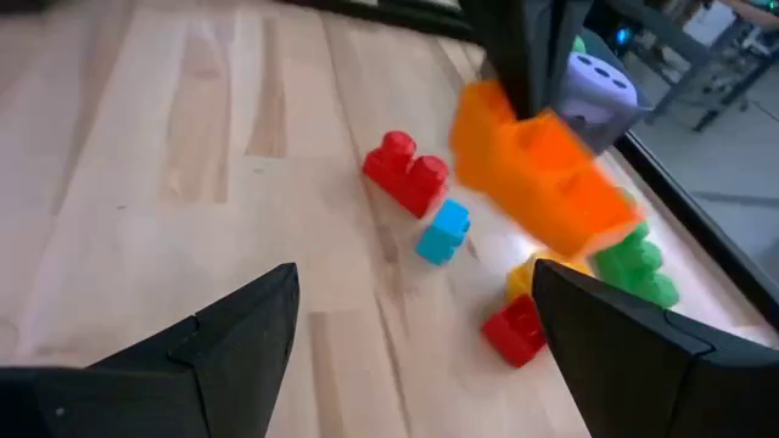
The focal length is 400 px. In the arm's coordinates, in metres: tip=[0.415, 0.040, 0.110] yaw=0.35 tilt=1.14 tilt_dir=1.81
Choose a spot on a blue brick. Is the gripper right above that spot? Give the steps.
Blue brick: at (444, 231)
Spot straight below the gripper: (344, 422)
Offset right in the image ≈ 0.052 m
Offset up in the image ≈ 0.111 m
Image right, in the arm's axes = (cos(yaw), sin(yaw)) = (cos(0.35), sin(0.35)) = (0.939, 0.343)
Image up, in the arm's axes = (-sin(yaw), cos(yaw)) = (-0.343, 0.939)
Move = offset right × image right + offset up × image up = 0.052 × (0.939, 0.343) + 0.111 × (-0.343, 0.939) = (0.011, 0.122) m
Goal = tip + move = (0.415, 0.040) + (0.011, 0.122) = (0.426, 0.162) m
Distance to move = √(0.011² + 0.122²) = 0.122 m
Lined up (within 0.02 m)? 0.122 ≥ 0.02, so no
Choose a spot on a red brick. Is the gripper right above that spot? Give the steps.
Red brick: at (408, 172)
Spot straight below the gripper: (344, 422)
Offset right in the image ≈ 0.031 m
Offset up in the image ≈ 0.173 m
Image right, in the arm's axes = (cos(yaw), sin(yaw)) = (cos(0.35), sin(0.35)) = (0.939, 0.343)
Image up, in the arm's axes = (-sin(yaw), cos(yaw)) = (-0.343, 0.939)
Move = offset right × image right + offset up × image up = 0.031 × (0.939, 0.343) + 0.173 × (-0.343, 0.939) = (-0.030, 0.173) m
Goal = tip + move = (0.415, 0.040) + (-0.030, 0.173) = (0.385, 0.213) m
Distance to move = √((-0.030)² + 0.173²) = 0.176 m
Lined up (within 0.02 m)? 0.176 ≥ 0.02, so no
